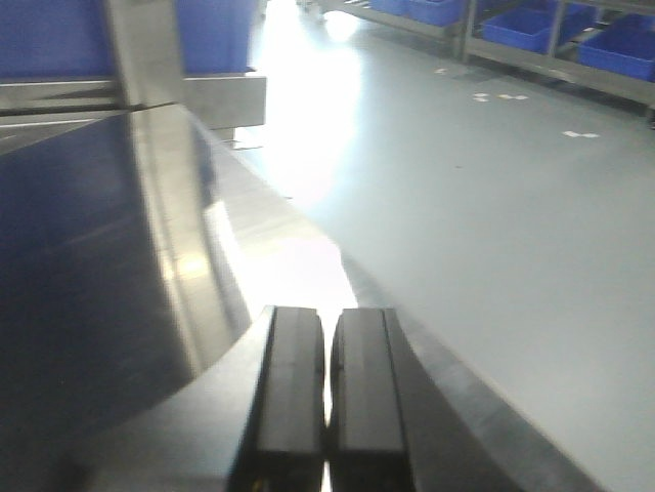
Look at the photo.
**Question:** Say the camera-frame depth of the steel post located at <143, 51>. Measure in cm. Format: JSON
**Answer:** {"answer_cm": 56.8}

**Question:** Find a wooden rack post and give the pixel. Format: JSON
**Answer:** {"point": null}

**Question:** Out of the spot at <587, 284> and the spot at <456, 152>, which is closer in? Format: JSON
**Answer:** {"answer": "spot at <587, 284>"}

